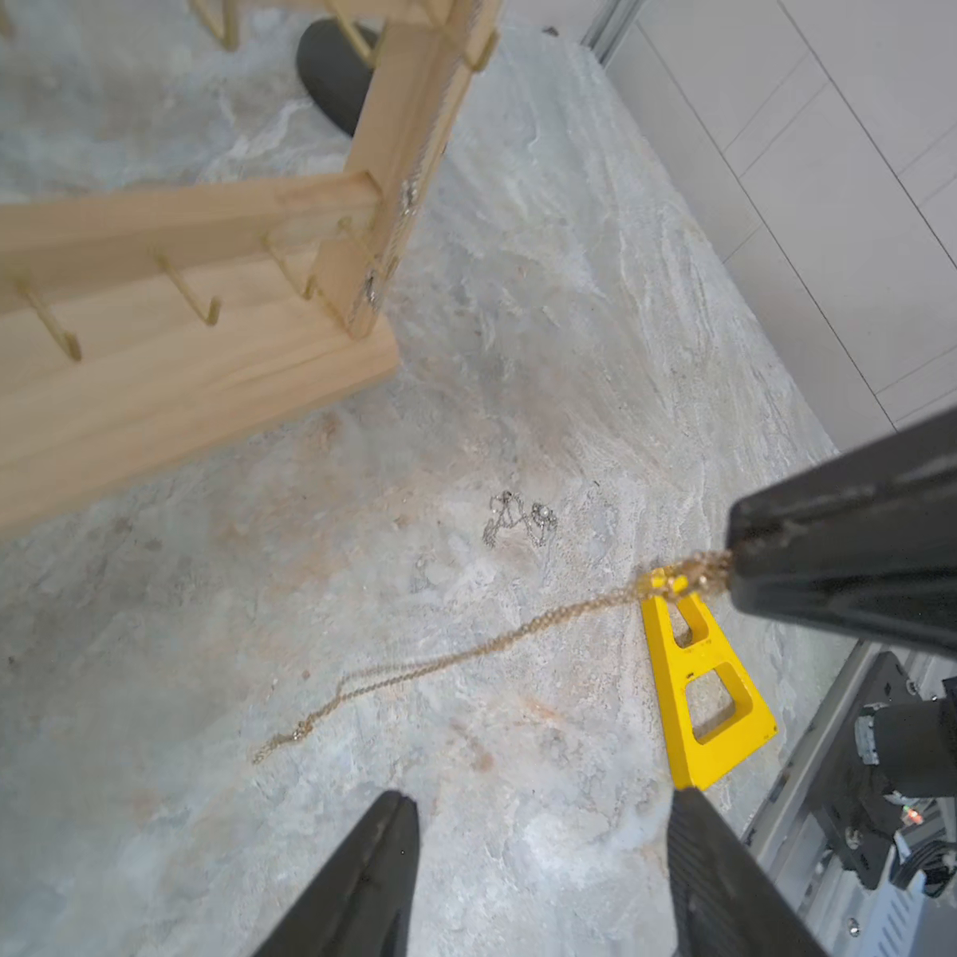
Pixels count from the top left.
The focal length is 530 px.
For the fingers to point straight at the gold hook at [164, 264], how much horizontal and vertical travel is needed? left: 0.134 meters / up: 0.073 meters
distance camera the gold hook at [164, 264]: 0.188 meters
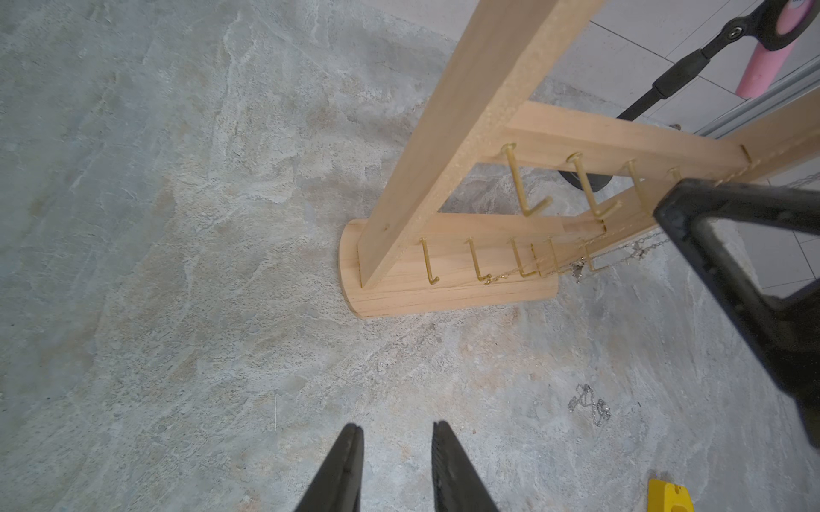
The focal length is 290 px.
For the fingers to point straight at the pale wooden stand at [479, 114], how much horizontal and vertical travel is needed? right: 0.027 meters / up: 0.088 meters
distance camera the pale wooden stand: 0.095 meters
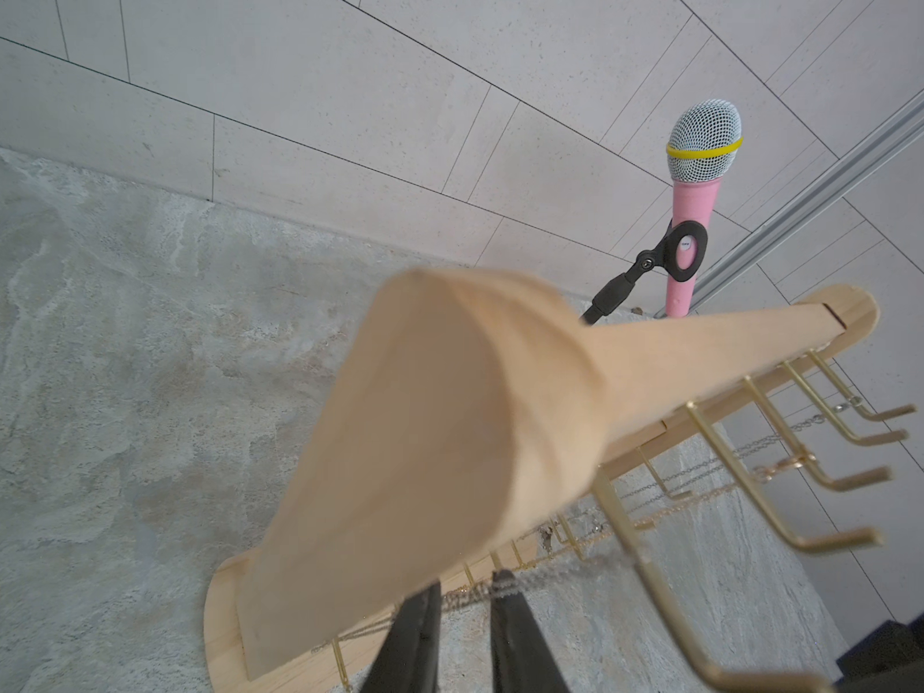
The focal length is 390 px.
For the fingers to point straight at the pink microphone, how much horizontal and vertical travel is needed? right: 0.177 meters / up: 0.096 meters
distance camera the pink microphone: 0.288 meters
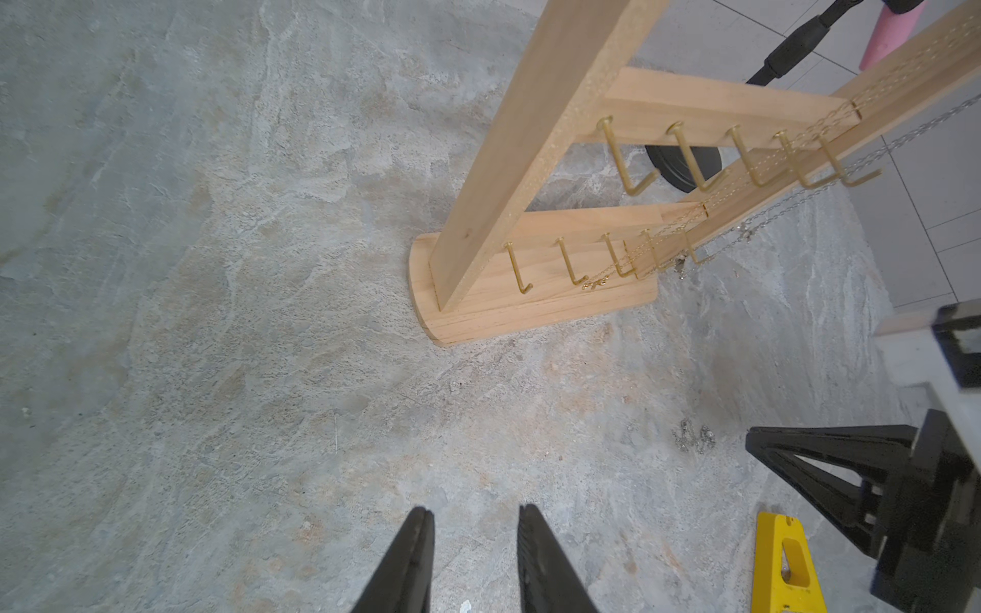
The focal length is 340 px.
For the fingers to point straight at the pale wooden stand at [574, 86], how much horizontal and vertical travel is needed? right: 0.030 meters / up: 0.101 meters
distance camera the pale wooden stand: 0.104 meters
